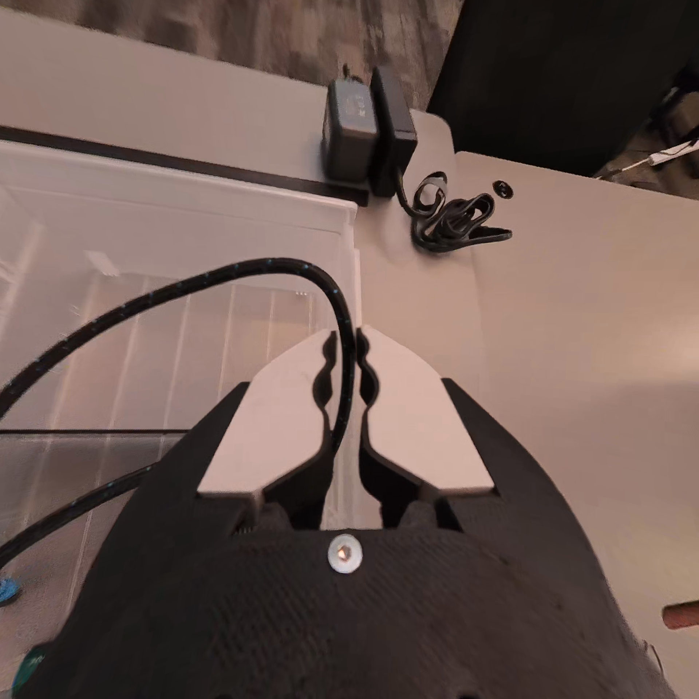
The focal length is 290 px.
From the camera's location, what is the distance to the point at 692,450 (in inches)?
14.13

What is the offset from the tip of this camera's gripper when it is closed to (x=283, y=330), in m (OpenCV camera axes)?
(-0.058, -0.010, 0.118)

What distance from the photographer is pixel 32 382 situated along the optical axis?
0.126 m

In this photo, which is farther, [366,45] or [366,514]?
[366,45]

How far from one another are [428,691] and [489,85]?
2.238 feet

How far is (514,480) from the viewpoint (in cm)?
6.5

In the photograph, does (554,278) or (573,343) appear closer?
(573,343)

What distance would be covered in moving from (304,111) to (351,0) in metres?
2.220

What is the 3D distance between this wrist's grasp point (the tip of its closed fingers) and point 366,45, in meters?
2.211

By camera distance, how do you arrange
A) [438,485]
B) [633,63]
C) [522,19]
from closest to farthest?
[438,485], [522,19], [633,63]

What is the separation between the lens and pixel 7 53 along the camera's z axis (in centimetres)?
28.5

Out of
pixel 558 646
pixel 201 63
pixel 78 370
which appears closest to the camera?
pixel 558 646

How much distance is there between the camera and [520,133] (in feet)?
1.800

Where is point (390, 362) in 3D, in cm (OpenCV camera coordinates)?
(1.5, 0.5, 10.4)

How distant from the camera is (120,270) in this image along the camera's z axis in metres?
0.243

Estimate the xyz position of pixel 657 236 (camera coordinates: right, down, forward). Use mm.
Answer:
(499, -183, 475)

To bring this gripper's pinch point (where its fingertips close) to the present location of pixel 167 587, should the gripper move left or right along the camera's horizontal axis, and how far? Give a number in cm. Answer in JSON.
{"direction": "left", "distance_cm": 2.8}

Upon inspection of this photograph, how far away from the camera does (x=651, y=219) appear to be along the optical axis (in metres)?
0.487

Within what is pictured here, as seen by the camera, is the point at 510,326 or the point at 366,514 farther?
the point at 510,326

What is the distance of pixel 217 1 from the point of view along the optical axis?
1.457m

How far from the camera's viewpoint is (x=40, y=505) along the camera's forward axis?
0.620 ft

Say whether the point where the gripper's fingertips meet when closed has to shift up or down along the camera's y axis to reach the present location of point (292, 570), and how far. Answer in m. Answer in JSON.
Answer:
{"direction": "down", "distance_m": 0.044}

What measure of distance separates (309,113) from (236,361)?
31.7cm

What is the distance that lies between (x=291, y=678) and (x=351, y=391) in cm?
10.1

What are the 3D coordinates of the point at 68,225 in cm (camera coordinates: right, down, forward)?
(-18.9, -8.3, 19.7)

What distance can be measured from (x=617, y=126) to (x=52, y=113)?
2.878 feet

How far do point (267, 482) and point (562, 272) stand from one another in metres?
0.474
